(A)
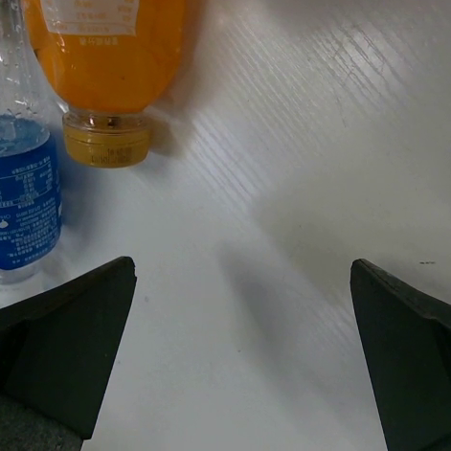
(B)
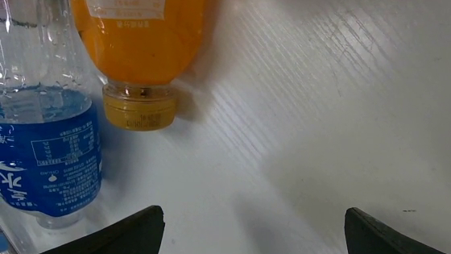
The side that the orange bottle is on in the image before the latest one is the left.
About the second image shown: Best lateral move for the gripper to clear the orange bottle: right.
